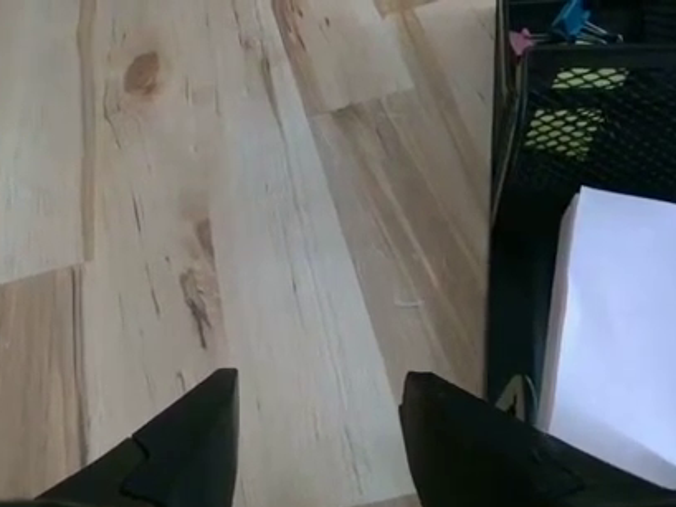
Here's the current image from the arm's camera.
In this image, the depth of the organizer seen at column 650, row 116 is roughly 5.2 inches.
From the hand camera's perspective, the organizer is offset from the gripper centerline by 2.0 inches up.
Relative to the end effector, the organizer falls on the right.
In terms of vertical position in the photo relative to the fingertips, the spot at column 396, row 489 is further down.
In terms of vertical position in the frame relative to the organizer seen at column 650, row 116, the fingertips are further down.
